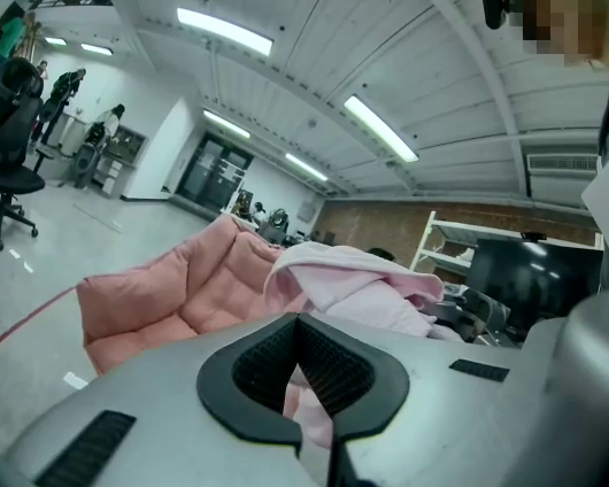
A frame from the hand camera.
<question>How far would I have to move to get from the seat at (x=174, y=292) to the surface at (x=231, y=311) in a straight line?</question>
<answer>0.8 feet</answer>
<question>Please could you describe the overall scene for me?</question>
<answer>This is a large indoor workspace seen through a wide-angle lens, with a glossy pale floor and a white ceiling. A soft pink padded item and some pale pink and white fabric lie just beyond the gripper. Office chairs stand on the left, and a large dark screen and white shelving are on the right in front of a brick wall.</answer>
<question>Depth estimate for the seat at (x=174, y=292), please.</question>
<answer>1.7 feet</answer>
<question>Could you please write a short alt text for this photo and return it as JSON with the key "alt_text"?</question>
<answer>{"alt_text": "Wide-angle view past a dark gripper toward a pink padded item and pale fabric in a bright indoor workspace"}</answer>
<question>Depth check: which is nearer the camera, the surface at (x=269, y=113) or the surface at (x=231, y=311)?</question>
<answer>the surface at (x=231, y=311)</answer>
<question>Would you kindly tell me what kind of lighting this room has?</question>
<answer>The room is lit by long, bright white light fixtures on the ceiling.</answer>
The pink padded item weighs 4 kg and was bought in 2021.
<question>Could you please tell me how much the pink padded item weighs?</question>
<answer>The pink padded item weighs 4 kg.</answer>
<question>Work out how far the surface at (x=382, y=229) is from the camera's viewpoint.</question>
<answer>12.2 feet</answer>
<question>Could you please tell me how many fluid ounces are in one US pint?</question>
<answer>16 US fluid ounces</answer>
